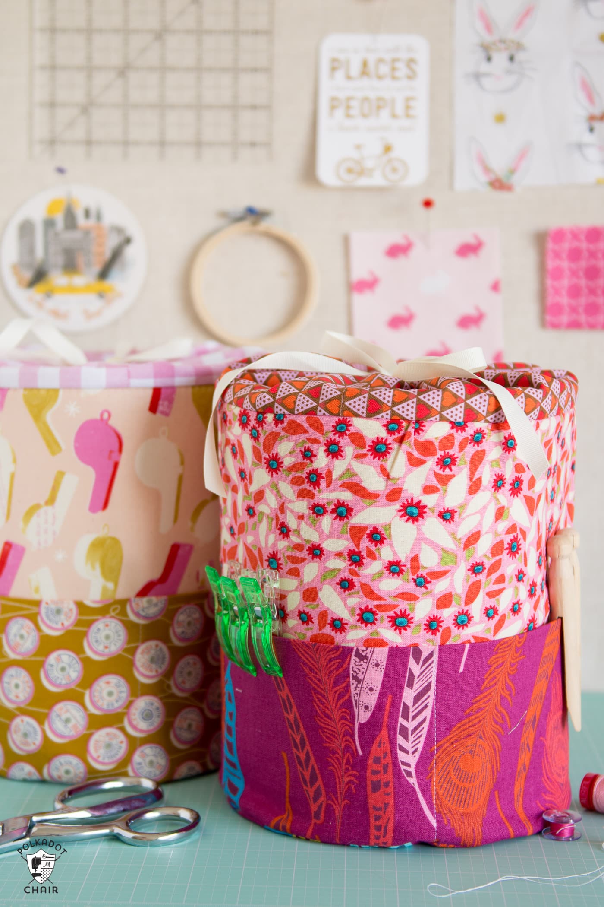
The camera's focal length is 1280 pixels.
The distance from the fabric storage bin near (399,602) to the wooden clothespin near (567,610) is 3.7 inches.
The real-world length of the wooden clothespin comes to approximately 3.9 inches.
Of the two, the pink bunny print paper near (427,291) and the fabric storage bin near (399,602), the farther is the pink bunny print paper.
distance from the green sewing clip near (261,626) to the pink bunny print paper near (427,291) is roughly 11.3 inches
